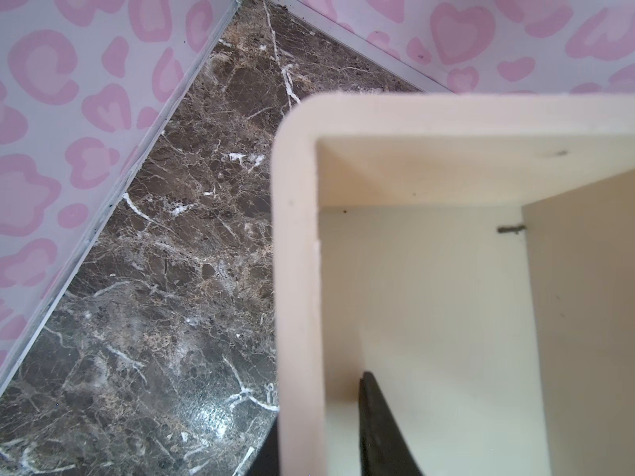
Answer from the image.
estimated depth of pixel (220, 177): 32 centimetres
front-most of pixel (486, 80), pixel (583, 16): pixel (583, 16)
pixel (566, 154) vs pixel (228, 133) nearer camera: pixel (566, 154)
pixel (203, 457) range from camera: 30 centimetres
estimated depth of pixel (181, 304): 31 centimetres
